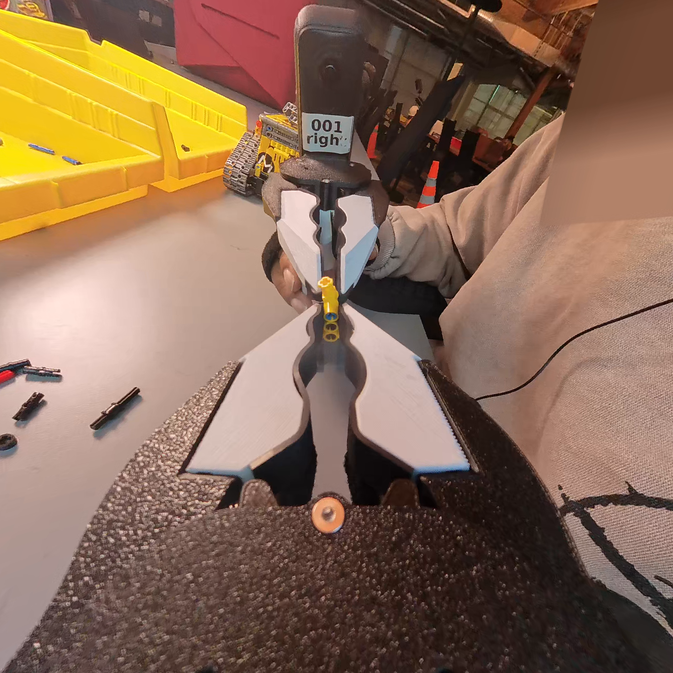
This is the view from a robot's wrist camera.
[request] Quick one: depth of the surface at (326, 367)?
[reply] 25.9 centimetres
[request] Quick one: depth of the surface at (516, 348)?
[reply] 22.3 centimetres
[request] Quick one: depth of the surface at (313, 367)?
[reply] 10.7 centimetres
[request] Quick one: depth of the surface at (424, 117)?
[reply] 109.6 centimetres
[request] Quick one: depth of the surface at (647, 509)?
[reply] 13.3 centimetres
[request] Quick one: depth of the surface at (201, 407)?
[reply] 7.9 centimetres
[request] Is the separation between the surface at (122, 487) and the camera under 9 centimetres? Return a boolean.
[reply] True
